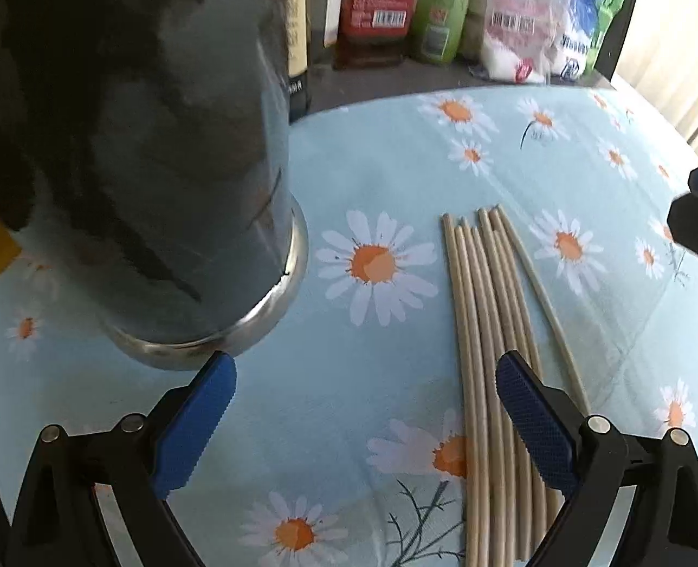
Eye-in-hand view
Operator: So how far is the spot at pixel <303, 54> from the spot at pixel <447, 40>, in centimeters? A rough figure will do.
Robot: I'd say 17 centimeters.
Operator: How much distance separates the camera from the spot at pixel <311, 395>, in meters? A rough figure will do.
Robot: About 0.13 meters.
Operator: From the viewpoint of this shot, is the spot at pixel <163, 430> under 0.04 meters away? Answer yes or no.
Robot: no
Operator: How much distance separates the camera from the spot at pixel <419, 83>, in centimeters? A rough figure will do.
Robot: Roughly 25 centimeters.
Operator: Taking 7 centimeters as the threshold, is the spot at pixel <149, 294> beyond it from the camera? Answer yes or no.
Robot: yes
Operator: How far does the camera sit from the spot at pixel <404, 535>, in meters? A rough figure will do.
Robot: It's 0.11 meters away.
